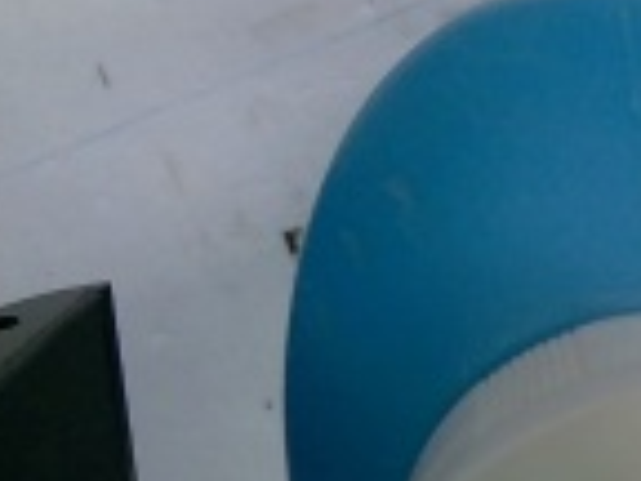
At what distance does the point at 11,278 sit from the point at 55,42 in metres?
0.058

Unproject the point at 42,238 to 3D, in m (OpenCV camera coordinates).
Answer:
(-0.066, 0.000, 0.248)

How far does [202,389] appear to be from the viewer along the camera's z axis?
0.250 meters

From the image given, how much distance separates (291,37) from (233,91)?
1.8 centimetres

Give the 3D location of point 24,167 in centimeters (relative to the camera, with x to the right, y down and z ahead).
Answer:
(-6.8, -1.7, 24.6)

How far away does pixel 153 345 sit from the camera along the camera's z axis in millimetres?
249

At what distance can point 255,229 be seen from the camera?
239 millimetres

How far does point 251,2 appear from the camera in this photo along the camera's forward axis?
0.750ft

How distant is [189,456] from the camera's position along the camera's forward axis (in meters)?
0.254

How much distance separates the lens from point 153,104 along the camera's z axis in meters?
0.237

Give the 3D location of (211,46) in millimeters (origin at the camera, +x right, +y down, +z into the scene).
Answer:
(-24, -44, 232)

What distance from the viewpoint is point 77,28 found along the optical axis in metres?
0.237

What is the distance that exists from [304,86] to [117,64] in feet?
0.142

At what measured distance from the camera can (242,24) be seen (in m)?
0.230

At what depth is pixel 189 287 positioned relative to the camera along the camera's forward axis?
24.5 centimetres
